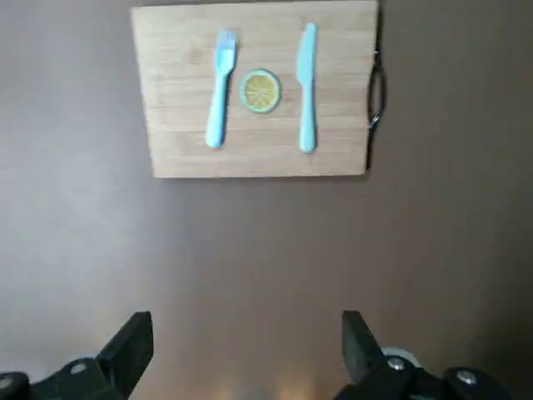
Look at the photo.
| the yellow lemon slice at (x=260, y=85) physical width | 0.058 metres |
